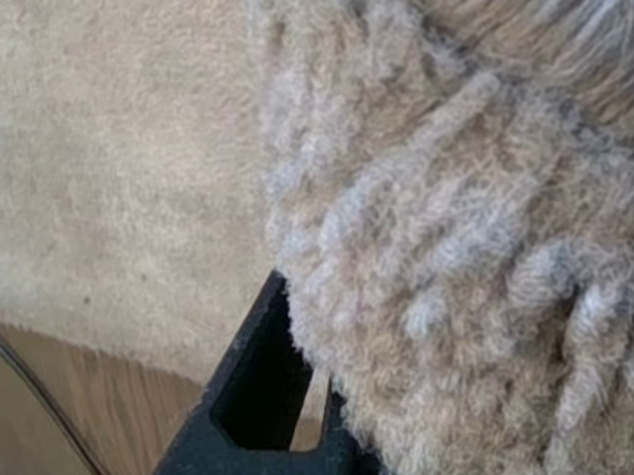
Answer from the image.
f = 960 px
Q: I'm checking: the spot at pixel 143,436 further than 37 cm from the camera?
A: yep
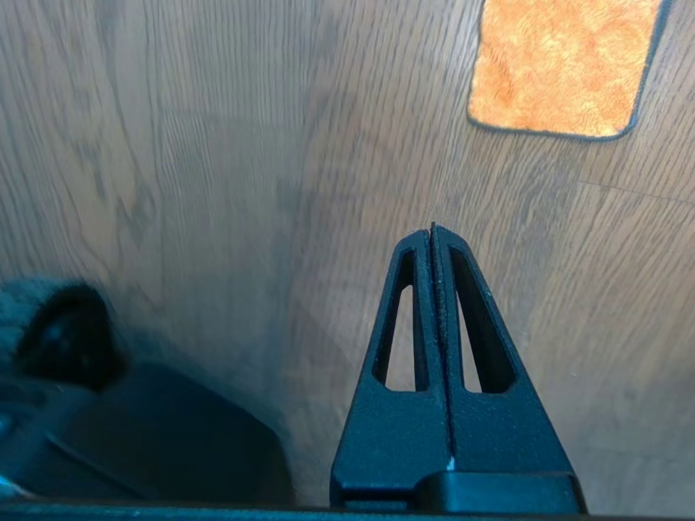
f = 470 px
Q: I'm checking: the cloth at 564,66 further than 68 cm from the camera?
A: nope
